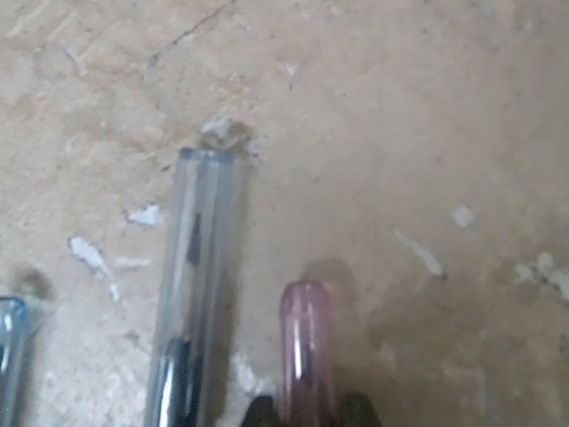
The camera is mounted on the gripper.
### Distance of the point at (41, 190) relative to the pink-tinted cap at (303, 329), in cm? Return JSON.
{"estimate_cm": 5.5}

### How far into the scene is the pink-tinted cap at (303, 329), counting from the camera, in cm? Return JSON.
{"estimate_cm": 10.2}

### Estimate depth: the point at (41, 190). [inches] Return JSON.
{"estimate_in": 4.4}

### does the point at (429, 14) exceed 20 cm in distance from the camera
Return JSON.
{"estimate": false}

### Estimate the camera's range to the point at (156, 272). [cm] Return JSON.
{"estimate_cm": 10.9}

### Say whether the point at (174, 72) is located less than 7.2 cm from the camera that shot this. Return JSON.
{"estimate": false}

